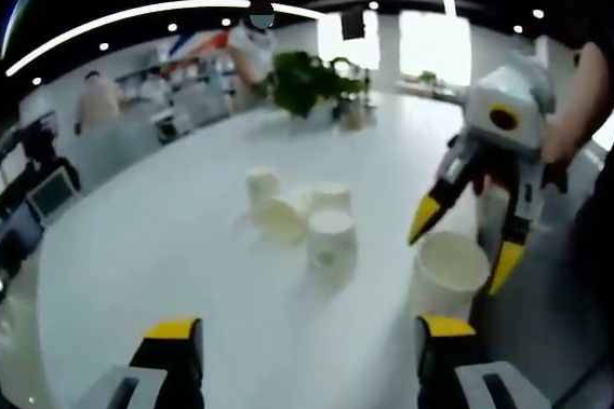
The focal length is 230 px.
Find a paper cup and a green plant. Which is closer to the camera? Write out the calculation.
Paper cup: pixel (329, 194), depth ≈ 29.5 cm
Green plant: pixel (299, 81), depth ≈ 64.2 cm
Depths: 29.5 < 64.2
Closer to the camera: paper cup
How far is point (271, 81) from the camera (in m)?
0.715
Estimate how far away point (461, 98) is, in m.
2.414
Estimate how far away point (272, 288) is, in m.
0.287
